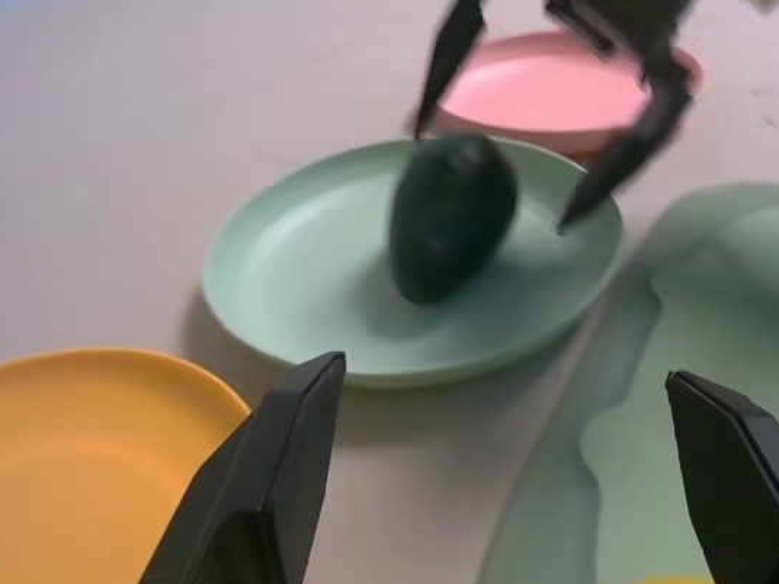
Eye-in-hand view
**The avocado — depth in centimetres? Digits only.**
23.7

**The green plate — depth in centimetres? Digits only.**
27.6

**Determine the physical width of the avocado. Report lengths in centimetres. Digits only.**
5.1

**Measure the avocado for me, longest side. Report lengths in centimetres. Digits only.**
7.6

